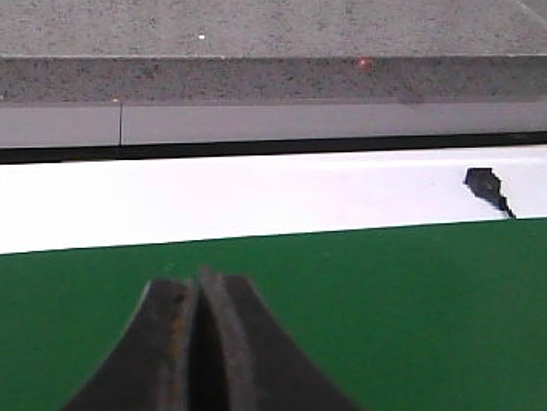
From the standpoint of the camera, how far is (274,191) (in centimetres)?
60.5

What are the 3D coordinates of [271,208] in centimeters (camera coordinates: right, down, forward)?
(-0.2, 0.2, 58.9)

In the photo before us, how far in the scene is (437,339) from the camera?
0.405 meters

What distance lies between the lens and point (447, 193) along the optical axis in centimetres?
64.1

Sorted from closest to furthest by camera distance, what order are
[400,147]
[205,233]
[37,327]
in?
[37,327] < [205,233] < [400,147]

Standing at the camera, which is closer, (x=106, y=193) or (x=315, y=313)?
(x=315, y=313)

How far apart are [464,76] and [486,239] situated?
201 mm

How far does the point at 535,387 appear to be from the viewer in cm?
39.0

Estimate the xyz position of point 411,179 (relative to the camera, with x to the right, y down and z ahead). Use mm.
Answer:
(114, -22, 647)

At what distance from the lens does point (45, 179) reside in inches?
22.58

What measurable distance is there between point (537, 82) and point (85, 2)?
1.252 feet

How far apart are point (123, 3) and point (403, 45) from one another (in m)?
0.234

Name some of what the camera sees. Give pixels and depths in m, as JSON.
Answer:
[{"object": "belt", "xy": [9, 357], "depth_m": 0.352}]

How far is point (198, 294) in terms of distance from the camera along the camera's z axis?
0.347ft

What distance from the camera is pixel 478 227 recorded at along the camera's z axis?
1.602ft

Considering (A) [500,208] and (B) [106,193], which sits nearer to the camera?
(B) [106,193]

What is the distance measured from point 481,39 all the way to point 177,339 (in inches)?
24.04

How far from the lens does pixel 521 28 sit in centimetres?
68.4
